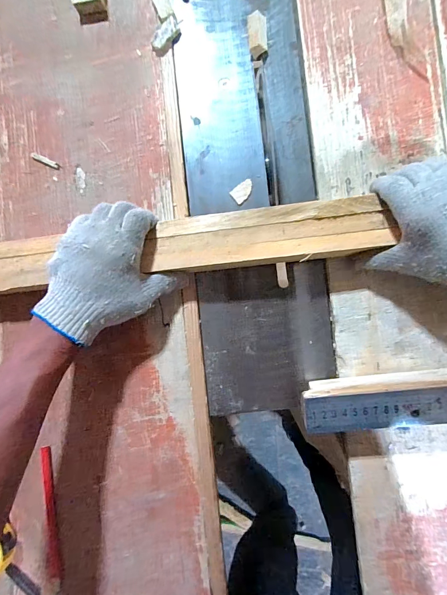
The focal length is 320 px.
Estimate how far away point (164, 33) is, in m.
0.397
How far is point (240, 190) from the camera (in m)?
0.383
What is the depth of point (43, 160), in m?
0.409
